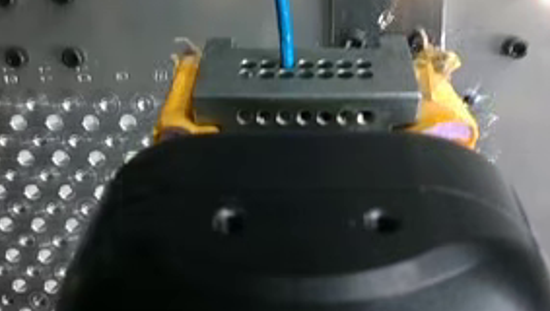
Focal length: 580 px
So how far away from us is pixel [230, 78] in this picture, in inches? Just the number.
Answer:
5.0
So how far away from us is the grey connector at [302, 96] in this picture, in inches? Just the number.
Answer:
4.8
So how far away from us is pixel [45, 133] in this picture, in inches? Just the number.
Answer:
12.3
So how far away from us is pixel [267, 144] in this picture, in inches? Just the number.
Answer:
3.6
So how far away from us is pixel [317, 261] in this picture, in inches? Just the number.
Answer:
2.8
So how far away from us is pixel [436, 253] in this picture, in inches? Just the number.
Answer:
2.9
